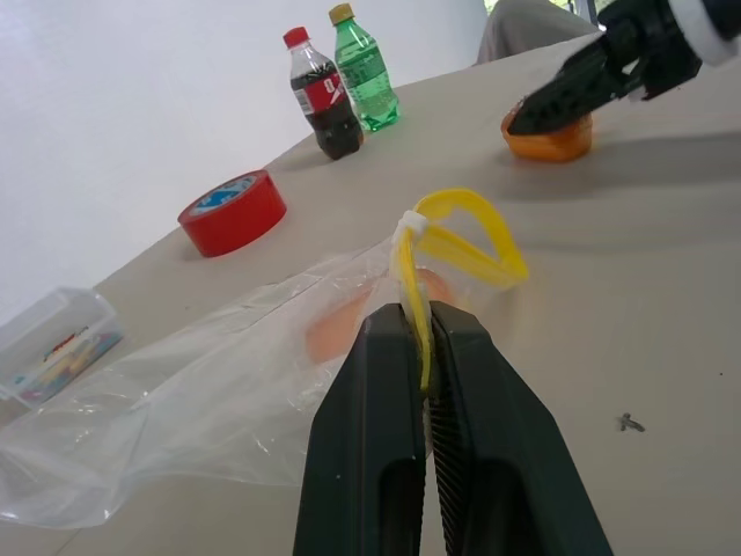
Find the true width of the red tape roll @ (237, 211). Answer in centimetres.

I'd put it at 10.6 centimetres.

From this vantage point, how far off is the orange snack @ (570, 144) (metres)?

0.323 metres, roughly.

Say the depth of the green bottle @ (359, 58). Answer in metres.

Depth: 0.571 metres.

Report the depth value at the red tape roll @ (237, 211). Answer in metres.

Roughly 0.470 metres.

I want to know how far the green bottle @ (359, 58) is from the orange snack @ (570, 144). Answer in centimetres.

About 34.5 centimetres.

